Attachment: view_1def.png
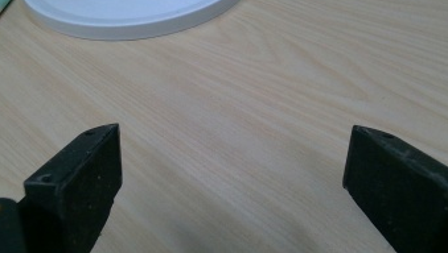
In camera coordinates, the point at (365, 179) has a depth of 8 cm.
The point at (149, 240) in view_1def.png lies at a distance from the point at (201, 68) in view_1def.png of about 11 cm.
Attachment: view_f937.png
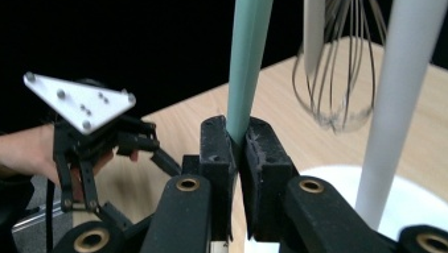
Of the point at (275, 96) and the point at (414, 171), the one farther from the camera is the point at (275, 96).
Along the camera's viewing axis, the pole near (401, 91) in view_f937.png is 15 cm out.
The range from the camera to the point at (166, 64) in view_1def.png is 19 cm.
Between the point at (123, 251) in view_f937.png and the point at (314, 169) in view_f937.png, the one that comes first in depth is the point at (123, 251) in view_f937.png.
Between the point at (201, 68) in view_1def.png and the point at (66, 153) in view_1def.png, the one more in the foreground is the point at (66, 153) in view_1def.png.
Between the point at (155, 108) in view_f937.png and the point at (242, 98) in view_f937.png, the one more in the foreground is the point at (242, 98) in view_f937.png.
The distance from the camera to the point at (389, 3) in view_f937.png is 123 cm.
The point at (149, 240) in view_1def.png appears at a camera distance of 12 cm.
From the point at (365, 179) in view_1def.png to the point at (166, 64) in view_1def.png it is 14 cm.
